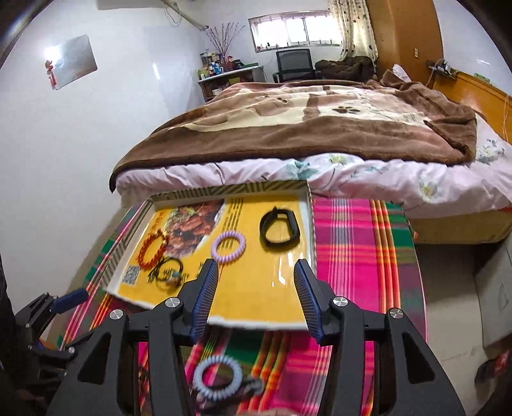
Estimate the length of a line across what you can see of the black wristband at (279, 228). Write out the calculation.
Real size ≈ 5.6 cm
Edge pixels: (259, 228), (299, 228)
Size in the image = 299 − 259 = 40 px
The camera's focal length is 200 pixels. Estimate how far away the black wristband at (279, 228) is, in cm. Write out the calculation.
Depth = focal length × real size ÷ size in the image = 200 × 5.6 ÷ 40 = 28.0 cm
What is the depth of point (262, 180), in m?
0.50
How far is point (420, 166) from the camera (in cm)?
40.3
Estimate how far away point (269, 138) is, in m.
0.63
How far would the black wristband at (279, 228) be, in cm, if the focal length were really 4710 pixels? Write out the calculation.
Depth = focal length × real size ÷ size in the image = 4710 × 5.6 ÷ 40 = 659.4 cm
